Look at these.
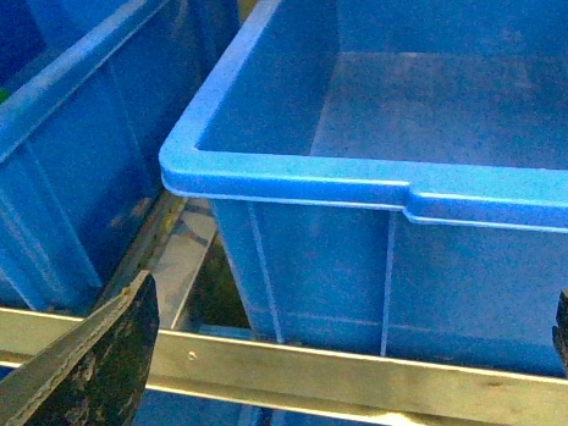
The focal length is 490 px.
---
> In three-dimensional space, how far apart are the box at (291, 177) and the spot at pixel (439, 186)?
~2.4 inches
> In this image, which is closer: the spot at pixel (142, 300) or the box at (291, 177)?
the spot at pixel (142, 300)
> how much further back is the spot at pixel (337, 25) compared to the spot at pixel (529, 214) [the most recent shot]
~18.3 inches
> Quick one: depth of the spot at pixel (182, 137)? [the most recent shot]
~9.6 inches
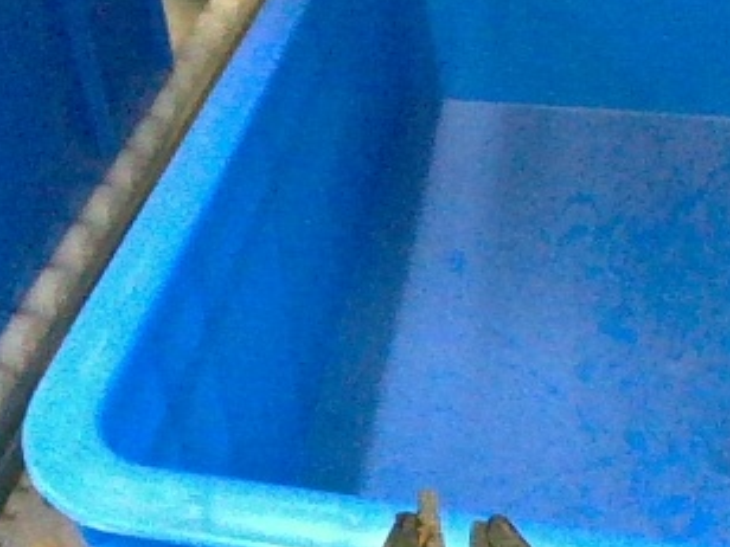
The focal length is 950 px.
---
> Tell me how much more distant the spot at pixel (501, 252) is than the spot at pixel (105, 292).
~11.1 inches
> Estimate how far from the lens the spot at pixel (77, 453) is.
~7.0 inches
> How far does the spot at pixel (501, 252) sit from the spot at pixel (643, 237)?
~3.0 inches
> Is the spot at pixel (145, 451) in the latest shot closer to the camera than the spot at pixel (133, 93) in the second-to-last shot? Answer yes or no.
yes
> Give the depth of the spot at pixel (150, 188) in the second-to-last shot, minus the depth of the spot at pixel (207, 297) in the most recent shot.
8.3 inches
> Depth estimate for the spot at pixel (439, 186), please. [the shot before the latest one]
~7.5 inches
